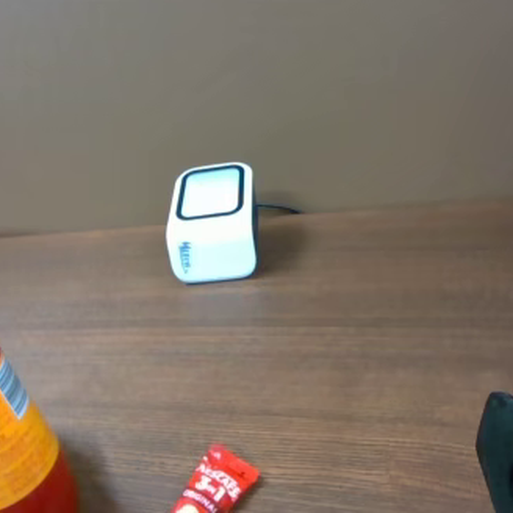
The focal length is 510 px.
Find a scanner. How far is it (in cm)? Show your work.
Location: (211, 224)
Opposite edges: (168, 225), (256, 221)
Span in pixels = √((256 - 168)² + (225 - 221)²) = 88 px
Physical span ≈ 9.1 cm
Distance from the camera = focal length · physical span / span in pixels = 510 · 9.1 / 88 = 52.7 cm
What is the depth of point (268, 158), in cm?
61.9
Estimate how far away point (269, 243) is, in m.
0.58
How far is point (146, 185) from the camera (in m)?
0.67
